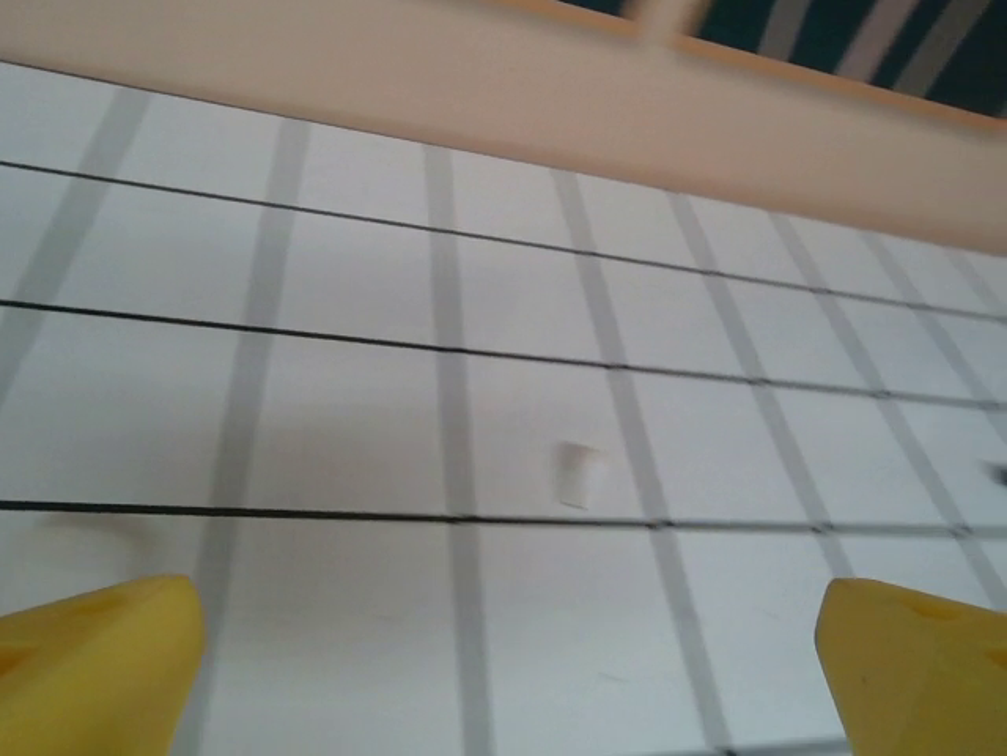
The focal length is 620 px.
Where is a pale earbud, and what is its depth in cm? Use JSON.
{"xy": [578, 474], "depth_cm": 31.2}
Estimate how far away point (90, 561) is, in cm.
22.5
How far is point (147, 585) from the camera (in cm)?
8.3
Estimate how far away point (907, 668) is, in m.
0.07
